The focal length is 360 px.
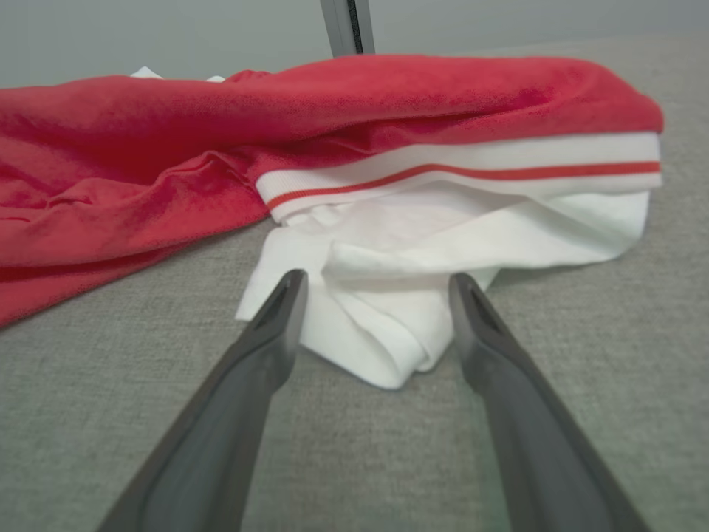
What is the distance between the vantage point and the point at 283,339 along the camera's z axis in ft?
0.279

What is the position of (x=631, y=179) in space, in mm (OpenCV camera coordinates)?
(81, -25, 99)

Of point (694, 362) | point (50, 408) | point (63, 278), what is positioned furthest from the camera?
point (63, 278)

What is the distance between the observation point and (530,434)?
6.3 centimetres

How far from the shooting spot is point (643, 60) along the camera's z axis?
199 mm

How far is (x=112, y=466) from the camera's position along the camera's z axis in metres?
0.101

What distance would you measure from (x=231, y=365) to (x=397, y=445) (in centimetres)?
4.5

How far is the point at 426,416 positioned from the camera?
0.092 meters

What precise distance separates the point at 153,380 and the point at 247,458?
6.2 cm

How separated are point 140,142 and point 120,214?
1.33 inches

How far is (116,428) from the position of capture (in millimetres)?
108

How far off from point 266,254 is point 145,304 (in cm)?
5.1

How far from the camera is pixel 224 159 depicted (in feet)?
0.481

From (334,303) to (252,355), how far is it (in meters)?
0.035

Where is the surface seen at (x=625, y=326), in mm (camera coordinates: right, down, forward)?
(76, 17, 95)

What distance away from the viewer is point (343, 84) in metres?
0.116

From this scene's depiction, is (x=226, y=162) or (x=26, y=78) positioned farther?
(x=26, y=78)

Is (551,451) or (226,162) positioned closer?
(551,451)

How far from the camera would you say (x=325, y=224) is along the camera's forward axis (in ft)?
0.431

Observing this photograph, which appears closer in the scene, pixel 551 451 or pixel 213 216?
pixel 551 451

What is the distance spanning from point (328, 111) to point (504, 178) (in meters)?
0.060

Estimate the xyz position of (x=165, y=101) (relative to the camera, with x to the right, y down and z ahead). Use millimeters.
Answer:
(-67, -59, 133)

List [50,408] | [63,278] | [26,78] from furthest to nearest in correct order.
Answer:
[26,78]
[63,278]
[50,408]
